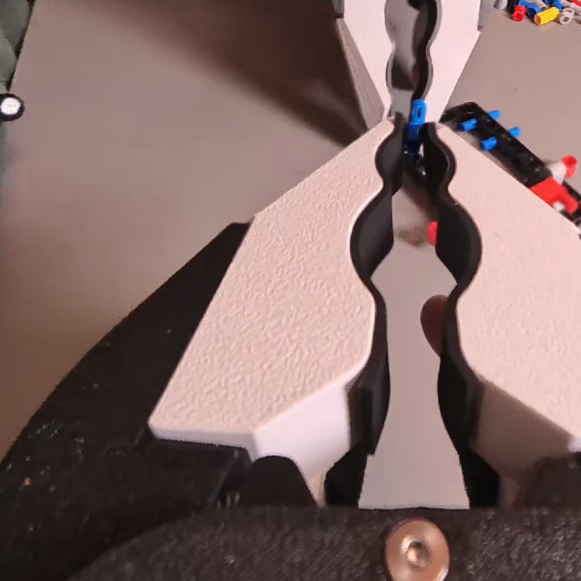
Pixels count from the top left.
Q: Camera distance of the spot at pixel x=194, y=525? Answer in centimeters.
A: 6.1 centimeters
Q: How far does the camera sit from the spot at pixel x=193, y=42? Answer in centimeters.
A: 32.0 centimeters
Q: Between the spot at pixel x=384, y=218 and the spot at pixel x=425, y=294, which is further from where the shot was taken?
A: The spot at pixel x=425, y=294
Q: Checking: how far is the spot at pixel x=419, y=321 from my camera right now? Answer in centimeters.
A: 21.5 centimeters
